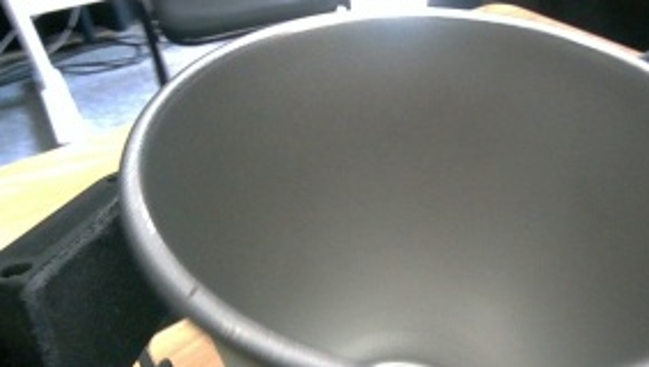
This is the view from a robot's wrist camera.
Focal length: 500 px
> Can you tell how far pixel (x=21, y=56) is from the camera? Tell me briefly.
Roughly 5.7 ft from the viewpoint.
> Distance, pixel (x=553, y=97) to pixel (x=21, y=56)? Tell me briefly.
6.6 ft
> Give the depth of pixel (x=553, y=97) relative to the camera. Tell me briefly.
About 0.3 ft from the camera.
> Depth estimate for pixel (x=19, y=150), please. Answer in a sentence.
The camera is 4.7 ft from pixel (x=19, y=150).
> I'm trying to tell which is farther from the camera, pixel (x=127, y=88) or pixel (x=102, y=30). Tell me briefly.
Probably pixel (x=102, y=30).
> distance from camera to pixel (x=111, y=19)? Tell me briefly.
About 6.3 ft.
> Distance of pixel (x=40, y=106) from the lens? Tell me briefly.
Somewhere near 5.3 ft.
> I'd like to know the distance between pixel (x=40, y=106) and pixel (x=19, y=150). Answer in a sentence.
I get 0.8 ft.
